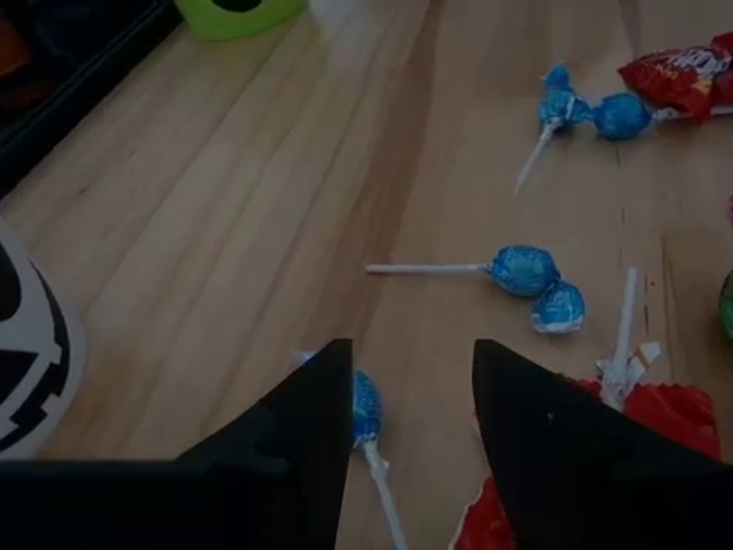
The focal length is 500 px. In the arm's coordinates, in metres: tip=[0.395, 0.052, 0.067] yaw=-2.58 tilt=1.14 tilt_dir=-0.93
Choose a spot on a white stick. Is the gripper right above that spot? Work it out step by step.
White stick: at (368, 445)
Spot straight below the gripper: (445, 485)
Offset right in the picture ~ -0.024 m
Offset up in the picture ~ 0.013 m
Picture right, in the arm's axes = (cos(yaw), sin(yaw)) = (cos(-2.58), sin(-2.58)) = (-0.846, -0.533)
Picture up, in the arm's axes = (-sin(yaw), cos(yaw)) = (0.533, -0.846)
Move = offset right * picture right + offset up * picture up = -0.024 * (-0.846, -0.533) + 0.013 * (0.533, -0.846) = (0.027, 0.002) m
New position = tip + move = (0.395, 0.052) + (0.027, 0.002) = (0.422, 0.054) m
Length of the move = sqrt(0.027**2 + 0.002**2) = 0.027 m
Lined up (within 0.02 m)? 0.027 >= 0.02, so no
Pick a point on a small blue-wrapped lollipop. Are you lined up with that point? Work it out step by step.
Small blue-wrapped lollipop: at (521, 269)
Spot straight below the gripper: (445, 485)
Offset right in the picture ~ 0.036 m
Offset up in the picture ~ 0.069 m
Picture right, in the arm's axes = (cos(yaw), sin(yaw)) = (cos(-2.58), sin(-2.58)) = (-0.846, -0.533)
Picture up, in the arm's axes = (-sin(yaw), cos(yaw)) = (0.533, -0.846)
Move = offset right * picture right + offset up * picture up = 0.036 * (-0.846, -0.533) + 0.069 * (0.533, -0.846) = (0.006, -0.078) m
New position = tip + move = (0.395, 0.052) + (0.006, -0.078) = (0.401, -0.026) m
Length of the move = sqrt(0.006**2 + (-0.078)**2) = 0.078 m
Lined up (within 0.02 m)? 0.078 >= 0.02, so no
